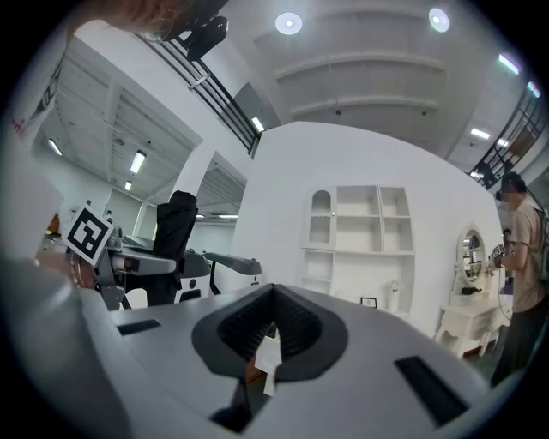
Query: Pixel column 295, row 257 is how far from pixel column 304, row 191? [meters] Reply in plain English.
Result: A straight line from pixel column 304, row 191 to pixel column 295, row 257 would be 0.827 meters long.
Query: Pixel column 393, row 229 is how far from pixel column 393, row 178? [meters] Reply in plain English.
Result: A straight line from pixel column 393, row 178 to pixel column 393, row 229 would be 0.626 meters long.
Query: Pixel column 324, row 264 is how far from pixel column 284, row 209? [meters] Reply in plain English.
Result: A straight line from pixel column 284, row 209 to pixel column 324, row 264 would be 0.820 meters long.
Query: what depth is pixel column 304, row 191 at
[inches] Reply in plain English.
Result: The distance between the lens and pixel column 304, row 191 is 63.6 inches.
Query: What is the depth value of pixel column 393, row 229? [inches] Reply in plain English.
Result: The z-distance from the camera to pixel column 393, row 229 is 40.9 inches.
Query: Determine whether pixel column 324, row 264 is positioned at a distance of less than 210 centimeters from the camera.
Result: yes
